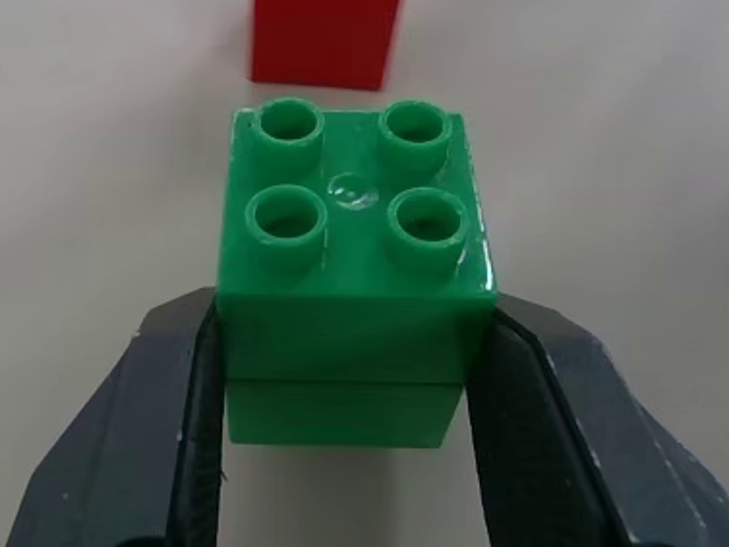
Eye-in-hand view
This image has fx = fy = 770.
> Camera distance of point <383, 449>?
107 millimetres
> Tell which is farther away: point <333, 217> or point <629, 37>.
point <629, 37>
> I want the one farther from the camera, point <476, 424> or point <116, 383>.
point <476, 424>
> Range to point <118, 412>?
68 millimetres
